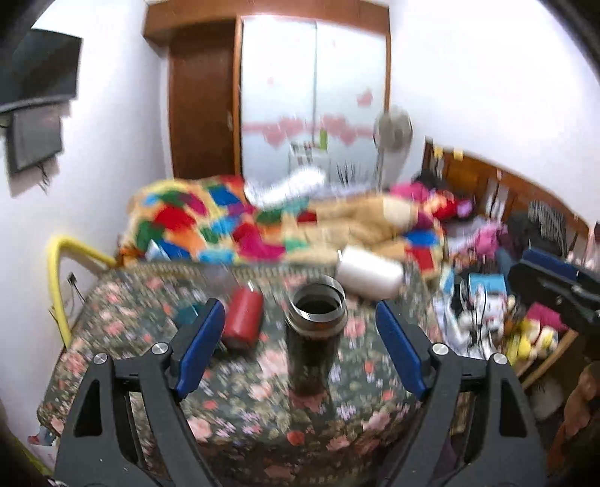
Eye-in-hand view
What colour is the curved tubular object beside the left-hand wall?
The curved tubular object is yellow.

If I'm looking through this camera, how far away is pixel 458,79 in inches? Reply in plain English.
Somewhere near 39.6 inches.

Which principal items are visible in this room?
The view includes several cups on a cloth-covered table, a colourful blanket, a fan, a wardrobe, a wall-mounted screen and a pile of assorted belongings.

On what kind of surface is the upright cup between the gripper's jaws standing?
The upright cup is standing on a table covered with a floral cloth.

